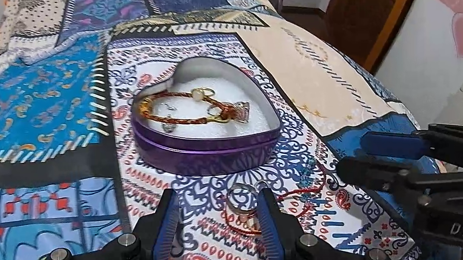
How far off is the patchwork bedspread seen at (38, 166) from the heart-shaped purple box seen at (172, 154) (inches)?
Around 4.4 in.
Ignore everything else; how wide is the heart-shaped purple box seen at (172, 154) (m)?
About 0.097 m across.
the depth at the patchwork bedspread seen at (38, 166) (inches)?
That's 5.6 in.
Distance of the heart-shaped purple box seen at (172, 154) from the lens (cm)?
About 14.1 cm from the camera.
